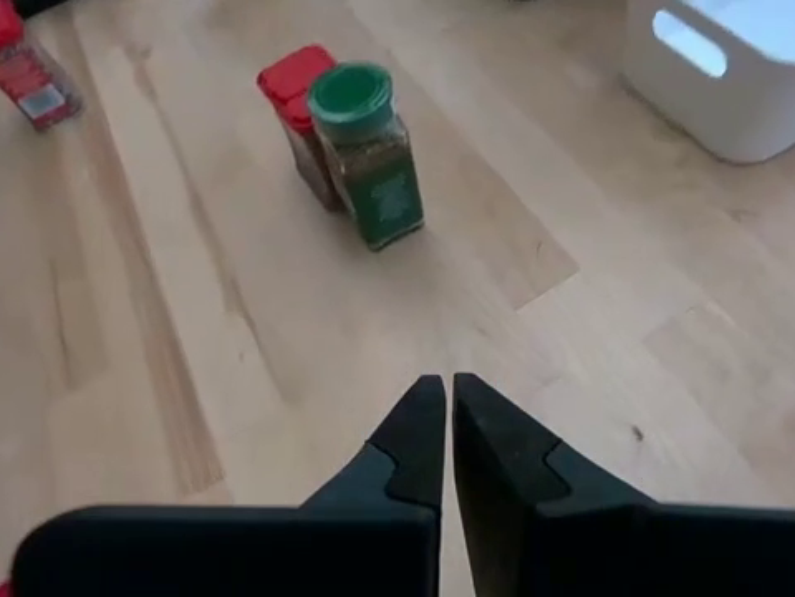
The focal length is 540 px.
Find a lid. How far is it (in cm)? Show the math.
Location: (351, 92)
Edges: (308, 105), (391, 96)
Span in pixels = √((391 - 308)² + (105 - 96)²) = 83 px
Real span ≈ 4.1 cm
Distance from the camera = focal length × real span / span in pixels = 540 × 4.1 / 83 = 26.7 cm
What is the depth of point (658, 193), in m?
0.335
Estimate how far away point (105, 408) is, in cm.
32.5
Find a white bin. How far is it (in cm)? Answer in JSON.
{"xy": [752, 68], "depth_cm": 27.8}
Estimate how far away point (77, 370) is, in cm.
34.2
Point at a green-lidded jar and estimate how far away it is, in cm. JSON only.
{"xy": [363, 131], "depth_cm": 26.5}
